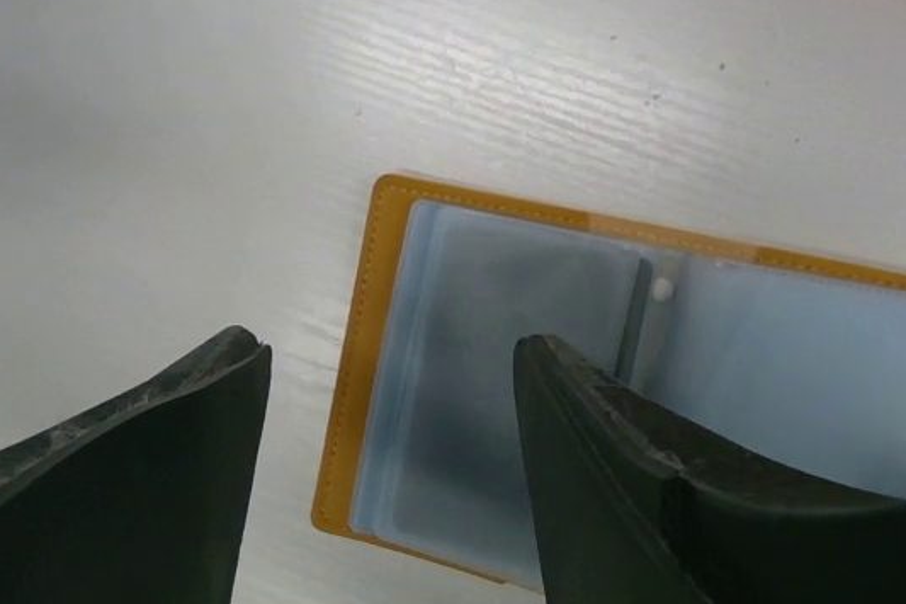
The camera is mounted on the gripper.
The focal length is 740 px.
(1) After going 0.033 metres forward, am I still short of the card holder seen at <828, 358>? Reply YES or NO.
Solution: NO
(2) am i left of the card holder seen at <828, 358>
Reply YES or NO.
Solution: YES
